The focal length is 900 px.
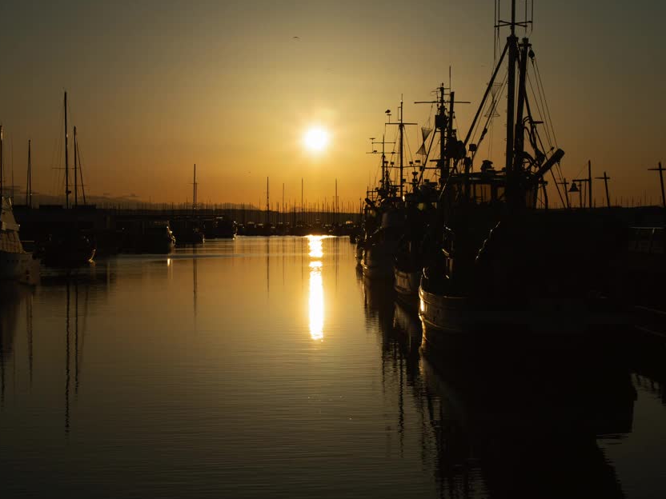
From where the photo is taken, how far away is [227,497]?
12443 millimetres

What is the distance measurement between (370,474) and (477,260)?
13.9 metres

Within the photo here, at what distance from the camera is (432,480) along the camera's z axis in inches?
542

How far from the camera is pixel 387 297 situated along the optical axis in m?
50.0

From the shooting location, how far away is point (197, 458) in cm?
1454

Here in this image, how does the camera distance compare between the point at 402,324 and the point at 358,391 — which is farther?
the point at 402,324

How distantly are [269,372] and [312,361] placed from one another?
244cm

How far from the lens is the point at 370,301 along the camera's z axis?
156ft

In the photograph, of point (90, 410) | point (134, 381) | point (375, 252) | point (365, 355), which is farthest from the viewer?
point (375, 252)

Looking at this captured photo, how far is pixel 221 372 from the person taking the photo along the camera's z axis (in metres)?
23.5

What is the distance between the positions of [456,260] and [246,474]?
1663cm

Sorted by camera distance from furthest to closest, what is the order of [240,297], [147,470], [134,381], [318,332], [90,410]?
[240,297] > [318,332] > [134,381] > [90,410] > [147,470]

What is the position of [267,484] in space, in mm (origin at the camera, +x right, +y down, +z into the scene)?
(-956, 3443, 13144)

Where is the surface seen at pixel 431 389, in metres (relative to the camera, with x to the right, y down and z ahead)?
(2.38, 3.40, 21.85)

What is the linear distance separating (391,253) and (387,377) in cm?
3890

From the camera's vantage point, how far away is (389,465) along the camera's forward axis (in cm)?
1450

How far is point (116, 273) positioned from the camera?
6868 cm

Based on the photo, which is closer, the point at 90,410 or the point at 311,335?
the point at 90,410

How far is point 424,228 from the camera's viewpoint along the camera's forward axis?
48056 mm

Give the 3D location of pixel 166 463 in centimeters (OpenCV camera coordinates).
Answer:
(-264, 341, 1422)

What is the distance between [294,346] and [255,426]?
38.7 ft

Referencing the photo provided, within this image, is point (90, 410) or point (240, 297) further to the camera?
point (240, 297)

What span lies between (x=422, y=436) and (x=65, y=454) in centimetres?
640
